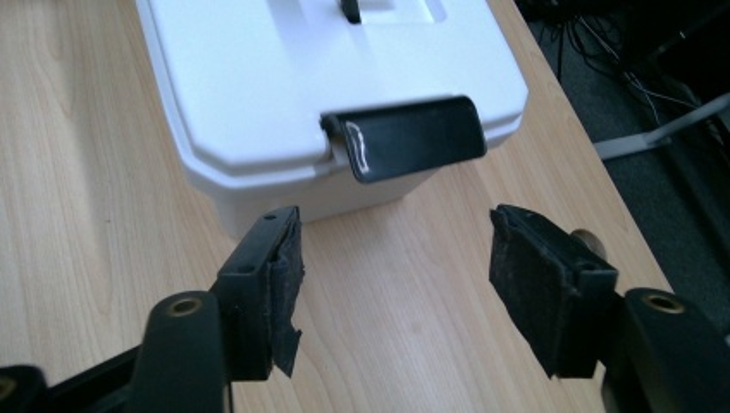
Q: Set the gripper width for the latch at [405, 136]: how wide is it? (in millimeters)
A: 31 mm.
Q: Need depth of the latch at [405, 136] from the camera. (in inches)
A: 6.2 in.
